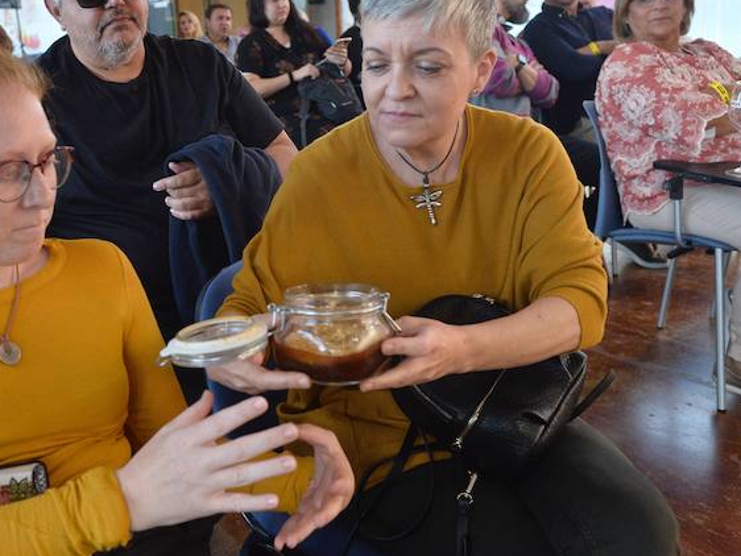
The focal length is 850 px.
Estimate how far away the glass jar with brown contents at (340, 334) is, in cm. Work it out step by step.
Edge pixels: (268, 330), (397, 330)
True size ≈ 15.8 cm
Apparent size = 397 − 268 = 129 px
Depth = focal length × true size / apparent size = 850 × 15.8 / 129 = 104.1 cm
